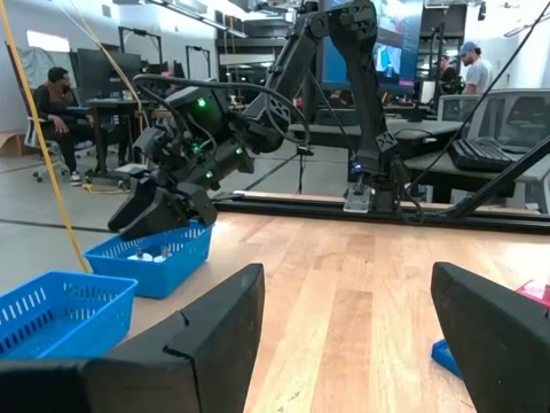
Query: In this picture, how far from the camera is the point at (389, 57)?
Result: 133.7 centimeters.
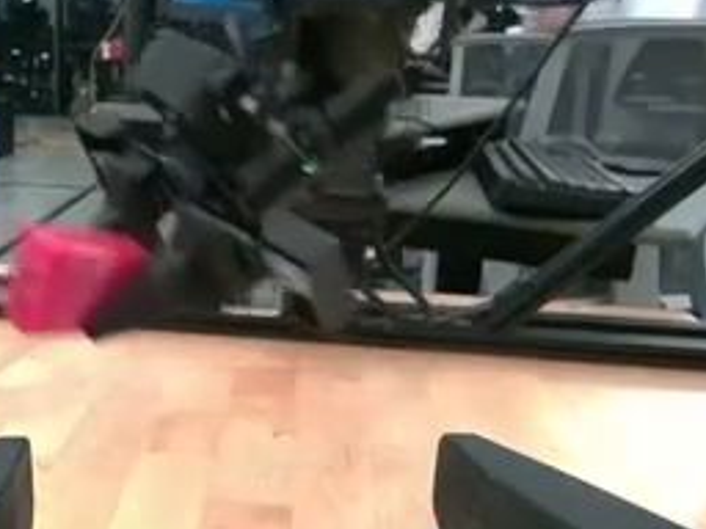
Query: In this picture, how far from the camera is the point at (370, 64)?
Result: 43.1 centimeters.
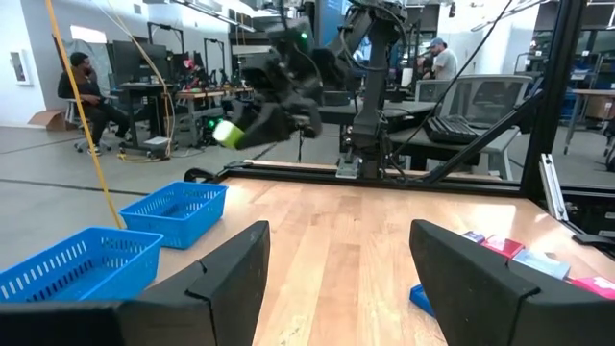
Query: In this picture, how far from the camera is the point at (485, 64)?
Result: 403.7 centimeters.
